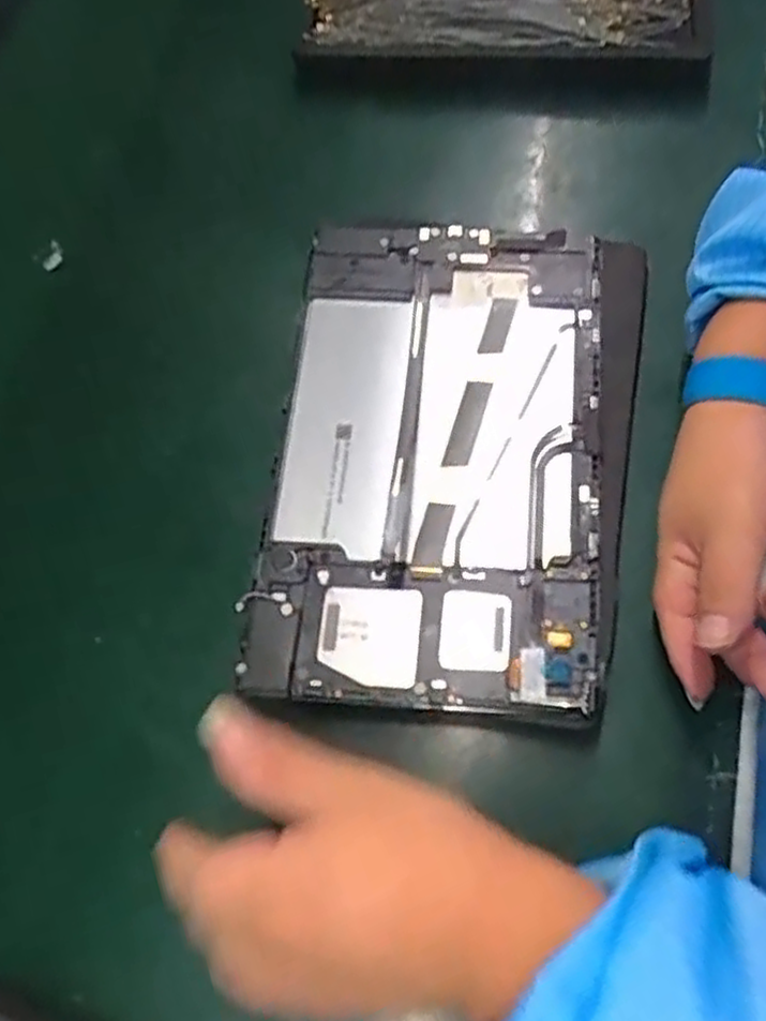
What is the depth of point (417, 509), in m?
0.365
